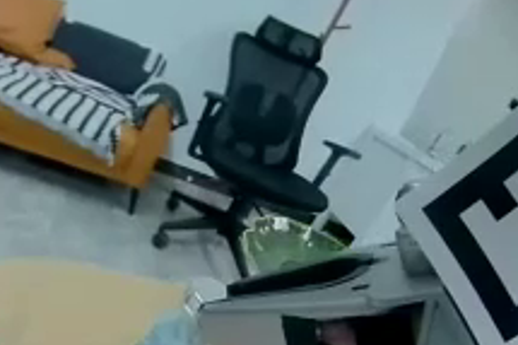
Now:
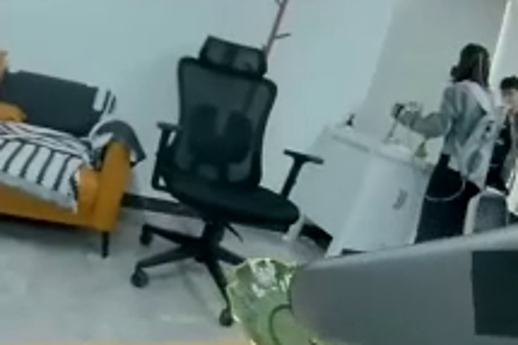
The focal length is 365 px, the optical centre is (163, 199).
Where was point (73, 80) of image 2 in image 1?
[127, 39]
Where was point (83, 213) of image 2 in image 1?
[117, 167]
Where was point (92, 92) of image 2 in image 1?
[144, 53]
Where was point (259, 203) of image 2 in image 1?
[290, 188]
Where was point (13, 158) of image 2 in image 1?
[58, 103]
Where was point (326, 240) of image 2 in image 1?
[348, 238]
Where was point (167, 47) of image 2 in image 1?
[224, 22]
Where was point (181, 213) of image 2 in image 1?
[211, 186]
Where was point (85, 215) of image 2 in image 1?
[119, 170]
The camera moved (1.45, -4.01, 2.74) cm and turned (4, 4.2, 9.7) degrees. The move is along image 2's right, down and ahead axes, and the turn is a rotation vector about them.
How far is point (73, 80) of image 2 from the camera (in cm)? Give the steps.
Same point in image 1: (127, 39)
Lens distortion: too large to triangulate
Depth by eye: about 186.6 cm
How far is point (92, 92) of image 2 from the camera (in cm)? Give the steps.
Same point in image 1: (144, 53)
Lens distortion: too large to triangulate
Depth by eye: about 187.2 cm
